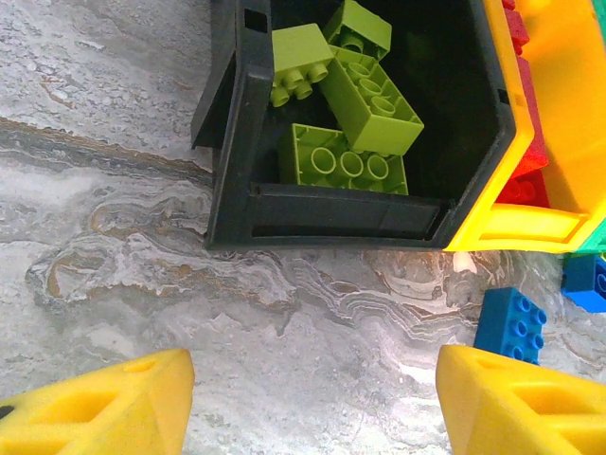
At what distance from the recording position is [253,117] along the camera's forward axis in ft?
0.36

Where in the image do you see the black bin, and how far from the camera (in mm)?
(241, 199), 127 mm

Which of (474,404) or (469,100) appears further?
(469,100)

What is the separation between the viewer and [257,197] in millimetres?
130

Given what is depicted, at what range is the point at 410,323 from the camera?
8.08 inches

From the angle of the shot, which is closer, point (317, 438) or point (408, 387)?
point (317, 438)

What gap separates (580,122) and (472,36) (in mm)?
123

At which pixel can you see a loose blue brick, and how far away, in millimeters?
(511,324), 214 millimeters

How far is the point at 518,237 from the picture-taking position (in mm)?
208

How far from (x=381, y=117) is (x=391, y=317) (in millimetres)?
104

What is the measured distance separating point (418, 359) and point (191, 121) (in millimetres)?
168

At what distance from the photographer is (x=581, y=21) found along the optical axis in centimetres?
23.8

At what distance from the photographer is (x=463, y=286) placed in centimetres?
23.2

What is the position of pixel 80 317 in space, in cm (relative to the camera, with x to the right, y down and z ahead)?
(-8.3, 3.3, 13.5)

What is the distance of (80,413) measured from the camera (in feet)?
0.24

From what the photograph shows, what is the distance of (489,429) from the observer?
0.07 meters

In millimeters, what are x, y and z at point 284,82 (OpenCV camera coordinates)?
(-11, -68, 174)

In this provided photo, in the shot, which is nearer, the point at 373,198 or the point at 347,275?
the point at 373,198

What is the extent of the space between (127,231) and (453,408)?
131 millimetres
